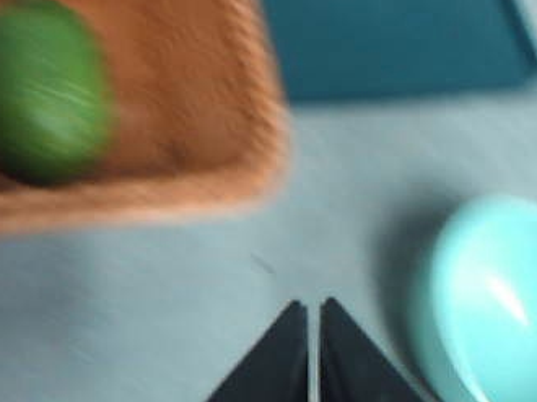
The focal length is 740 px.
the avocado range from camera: 0.277 metres
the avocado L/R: left
